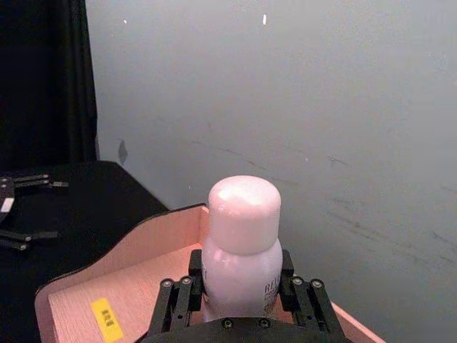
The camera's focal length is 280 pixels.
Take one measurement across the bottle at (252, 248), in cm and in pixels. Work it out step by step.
True size ≈ 3.9 cm
Edges: (202, 248), (280, 248)
Size in the image = 280 - 202 = 78 px
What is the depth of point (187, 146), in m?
0.525
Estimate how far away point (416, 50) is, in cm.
22.7
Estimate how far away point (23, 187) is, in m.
0.337
